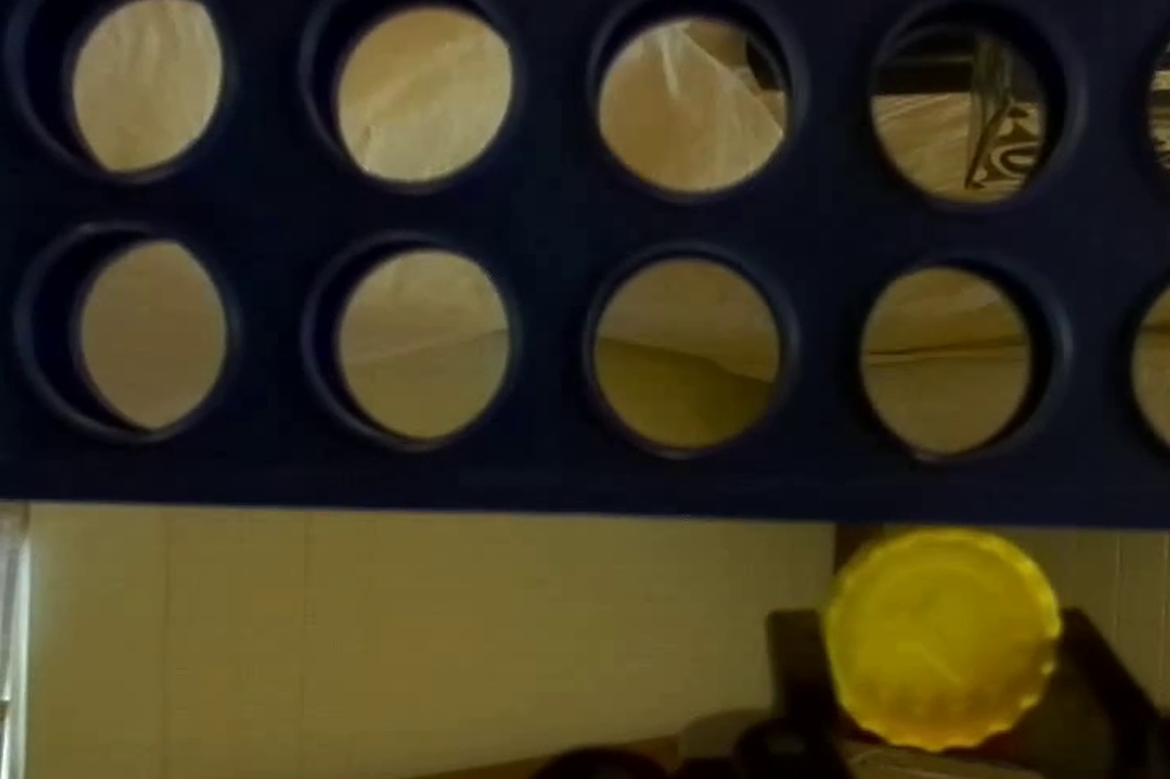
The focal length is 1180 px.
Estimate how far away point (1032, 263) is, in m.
0.147
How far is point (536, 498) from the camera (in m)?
0.147
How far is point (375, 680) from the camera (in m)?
1.446
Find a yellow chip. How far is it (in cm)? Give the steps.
Position in the image: (942, 618)
Endpoints: (826, 639), (1056, 639)
Span in pixels = 1056 − 826 = 230 px
Physical span ≈ 3.1 cm
Depth = focal length × physical span ÷ span in pixels = 1180 × 3.1 ÷ 230 = 15.9 cm
